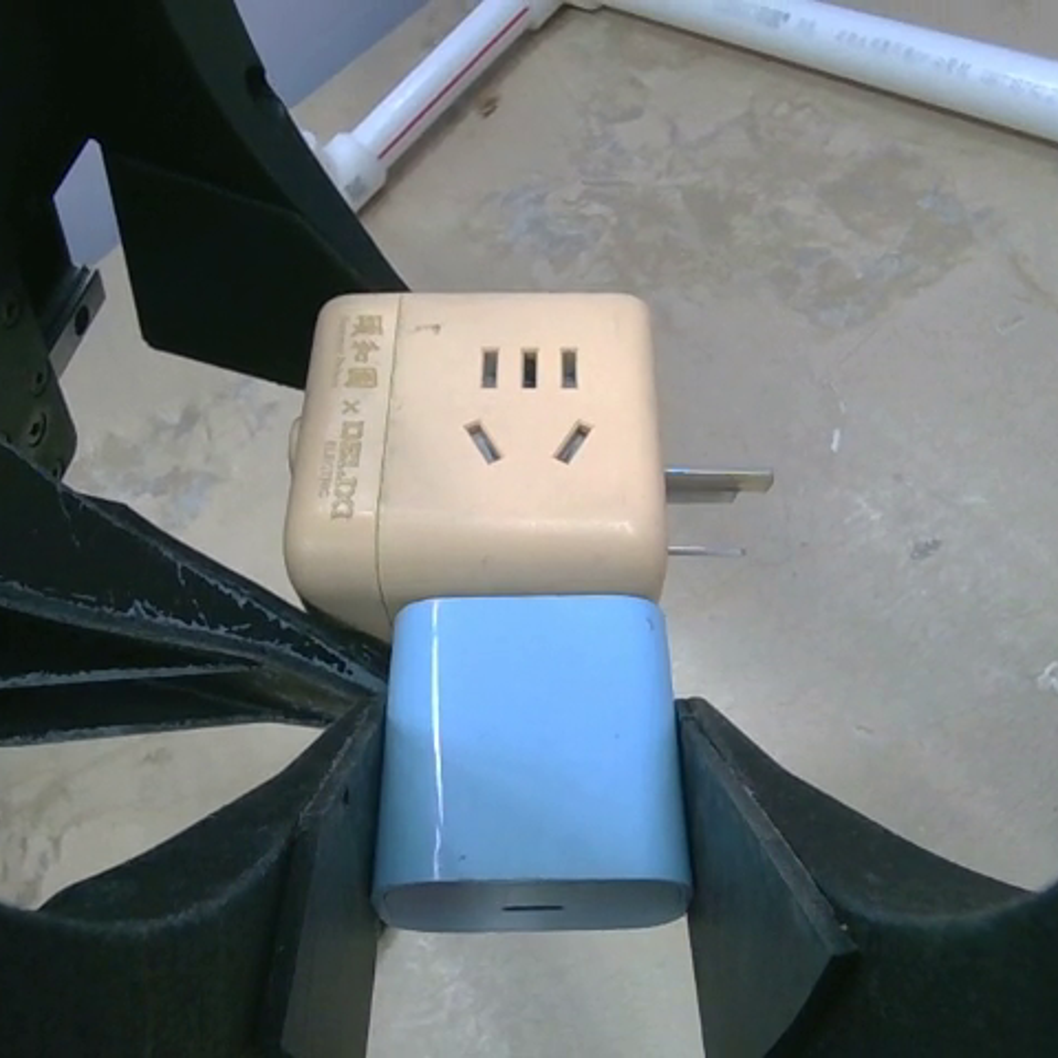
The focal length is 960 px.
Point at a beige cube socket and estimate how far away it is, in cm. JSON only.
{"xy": [474, 435], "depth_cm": 14.8}
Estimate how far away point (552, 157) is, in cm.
47.1
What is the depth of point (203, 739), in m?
0.38
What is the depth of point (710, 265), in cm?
39.9
